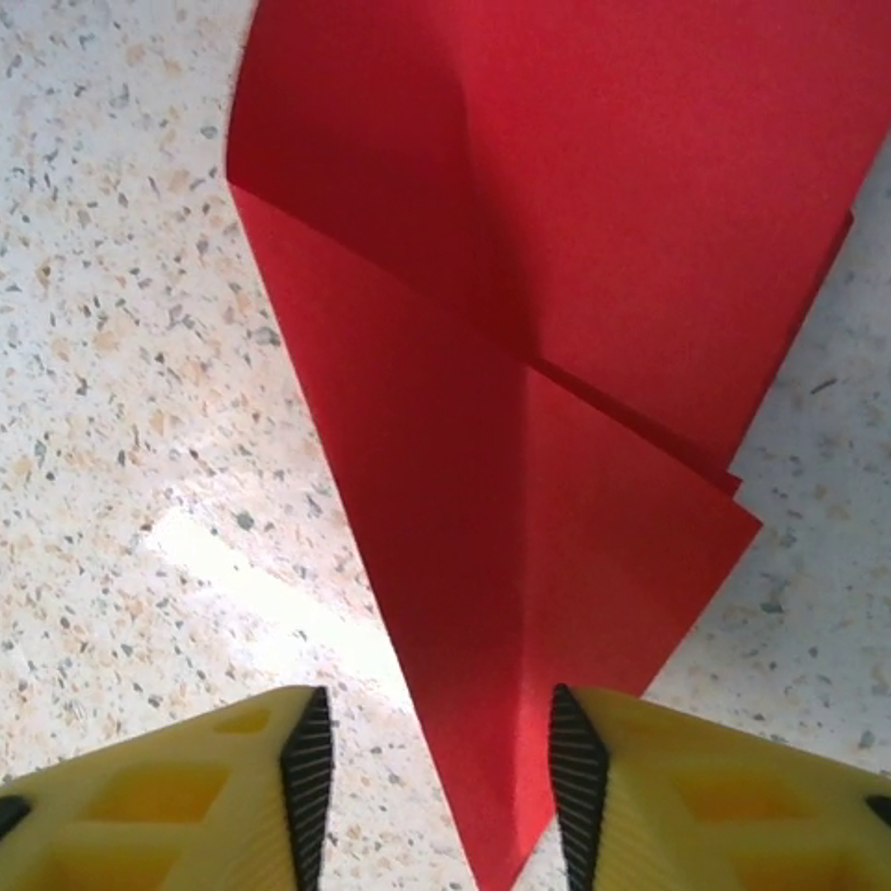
Query: How much approach distance remains between the fingertips and the red paper at pixel <542, 223>? Give it in cm. Return JSON.
Result: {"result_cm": 5.3}
Query: is it lined up with the red paper at pixel <542, 223> within 2.8 centimetres or not
Return JSON.
Result: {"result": false}
